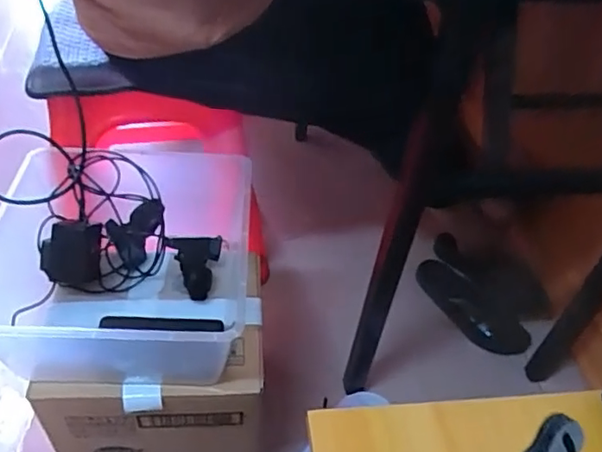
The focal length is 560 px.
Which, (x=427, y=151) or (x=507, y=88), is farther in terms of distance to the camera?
(x=427, y=151)

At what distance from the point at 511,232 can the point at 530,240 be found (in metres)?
0.05

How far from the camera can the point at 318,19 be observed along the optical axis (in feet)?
2.20

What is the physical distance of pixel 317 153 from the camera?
5.215ft

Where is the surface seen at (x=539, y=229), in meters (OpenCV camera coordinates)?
(0.567, 0.008, 1.352)

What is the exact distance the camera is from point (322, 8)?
0.65m

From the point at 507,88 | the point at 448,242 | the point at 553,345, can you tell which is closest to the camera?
the point at 507,88

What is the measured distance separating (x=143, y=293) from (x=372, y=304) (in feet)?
1.11

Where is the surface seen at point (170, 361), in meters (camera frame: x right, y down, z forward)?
(-0.158, 0.164, 0.677)

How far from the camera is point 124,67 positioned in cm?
79.4

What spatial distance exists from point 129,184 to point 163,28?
0.22 m

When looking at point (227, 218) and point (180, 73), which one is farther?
point (227, 218)

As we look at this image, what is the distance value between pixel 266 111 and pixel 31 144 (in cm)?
33.3

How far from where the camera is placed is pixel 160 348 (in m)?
0.67

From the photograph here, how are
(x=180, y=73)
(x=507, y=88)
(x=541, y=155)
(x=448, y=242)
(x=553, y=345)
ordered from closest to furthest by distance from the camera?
(x=507, y=88), (x=541, y=155), (x=180, y=73), (x=553, y=345), (x=448, y=242)

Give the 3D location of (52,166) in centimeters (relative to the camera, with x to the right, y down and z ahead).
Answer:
(-33.8, -8.1, 75.5)

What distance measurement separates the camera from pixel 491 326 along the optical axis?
114.5 cm

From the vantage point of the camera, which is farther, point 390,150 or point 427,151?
point 390,150

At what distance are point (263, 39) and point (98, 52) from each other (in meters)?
0.27

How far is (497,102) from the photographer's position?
653 mm

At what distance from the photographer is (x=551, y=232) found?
132.8cm

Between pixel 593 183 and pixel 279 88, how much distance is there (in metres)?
0.43

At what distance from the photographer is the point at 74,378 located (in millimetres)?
674
